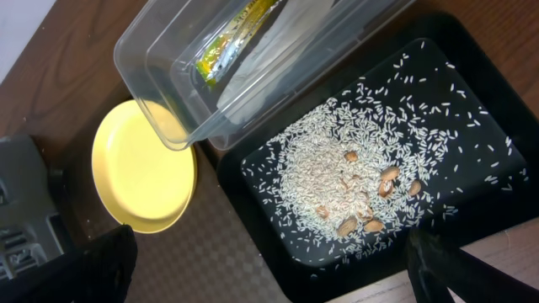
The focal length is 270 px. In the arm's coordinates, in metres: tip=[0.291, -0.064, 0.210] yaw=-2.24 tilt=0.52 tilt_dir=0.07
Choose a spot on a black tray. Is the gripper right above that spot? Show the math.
Black tray: pixel (485, 215)
Spot straight below the gripper: (339, 172)
Gap right in the image ≈ 0.131 m
Gap up in the image ≈ -0.032 m
Image right, in the arm's axes = (cos(yaw), sin(yaw)) = (cos(-2.24), sin(-2.24)) = (-0.620, -0.784)
Image up, in the arm's axes = (-sin(yaw), cos(yaw)) = (0.784, -0.620)
Move = gap right × image right + gap up × image up = 0.131 × (-0.620, -0.784) + (-0.032) × (0.784, -0.620) = (-0.106, -0.083) m
Target = tip + move = (0.291, -0.064) + (-0.106, -0.083) = (0.185, -0.147) m
Length of the move = √((-0.106)² + (-0.083)²) = 0.135 m
Lined up (within 0.02 m)? 0.135 ≥ 0.02, so no
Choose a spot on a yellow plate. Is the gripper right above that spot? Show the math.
Yellow plate: pixel (145, 173)
Spot straight below the gripper: (339, 172)
Gap right in the image ≈ -0.274 m
Gap up in the image ≈ -0.016 m
Image right, in the arm's axes = (cos(yaw), sin(yaw)) = (cos(-2.24), sin(-2.24)) = (-0.620, -0.784)
Image up, in the arm's axes = (-sin(yaw), cos(yaw)) = (0.784, -0.620)
Move = gap right × image right + gap up × image up = -0.274 × (-0.620, -0.784) + (-0.016) × (0.784, -0.620) = (0.157, 0.225) m
Target = tip + move = (0.291, -0.064) + (0.157, 0.225) = (0.448, 0.161) m
Length of the move = √(0.157² + 0.225²) = 0.274 m
Lined up (within 0.02 m)? 0.274 ≥ 0.02, so no
